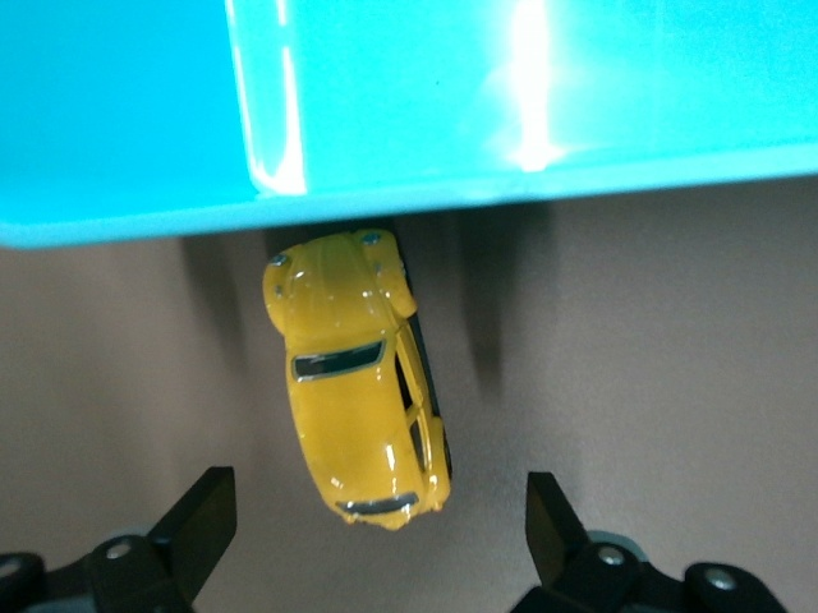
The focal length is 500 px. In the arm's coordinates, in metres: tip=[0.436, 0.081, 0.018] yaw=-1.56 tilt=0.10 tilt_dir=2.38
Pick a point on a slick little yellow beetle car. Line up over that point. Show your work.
Slick little yellow beetle car: pixel (357, 390)
Spot straight below the gripper: (381, 499)
Error right in the image ~ -0.006 m
Error up in the image ~ 0.040 m
Image right, in the arm's axes = (cos(yaw), sin(yaw)) = (cos(-1.56), sin(-1.56)) = (0.011, -1.000)
Image up, in the arm's axes = (-sin(yaw), cos(yaw)) = (1.000, 0.011)
Move = error right * image right + error up * image up = -0.006 * (0.011, -1.000) + 0.040 * (1.000, 0.011) = (0.040, 0.006) m
New position = tip + move = (0.436, 0.081) + (0.040, 0.006) = (0.476, 0.087) m
Length of the move = sqrt(0.040**2 + 0.006**2) = 0.040 m
Lined up already (within 0.02 m)? 0.040 >= 0.02, so no
